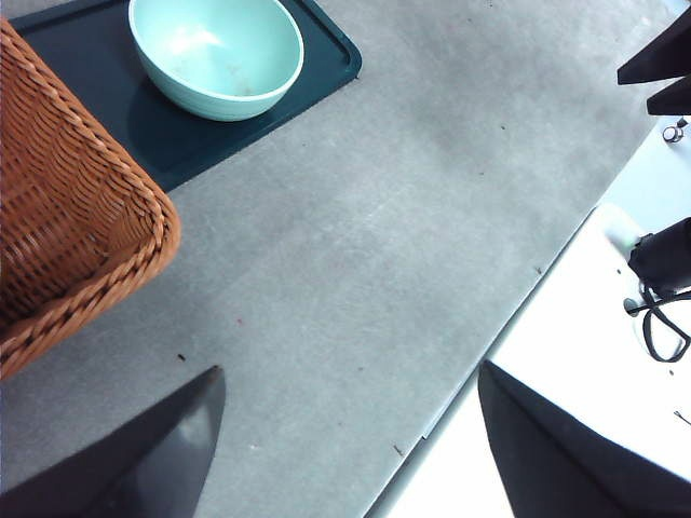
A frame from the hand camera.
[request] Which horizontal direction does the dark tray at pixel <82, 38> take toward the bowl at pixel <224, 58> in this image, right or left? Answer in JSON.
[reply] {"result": "right"}
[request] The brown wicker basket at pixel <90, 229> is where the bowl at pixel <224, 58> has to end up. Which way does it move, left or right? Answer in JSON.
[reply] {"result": "left"}
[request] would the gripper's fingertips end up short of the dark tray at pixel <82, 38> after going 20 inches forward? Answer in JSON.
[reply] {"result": false}
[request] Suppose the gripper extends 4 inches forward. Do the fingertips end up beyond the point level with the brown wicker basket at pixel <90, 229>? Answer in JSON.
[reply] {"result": false}
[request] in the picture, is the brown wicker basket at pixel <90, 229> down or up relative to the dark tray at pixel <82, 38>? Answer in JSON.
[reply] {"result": "down"}
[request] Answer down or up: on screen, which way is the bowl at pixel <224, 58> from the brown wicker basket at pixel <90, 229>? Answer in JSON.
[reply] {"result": "up"}
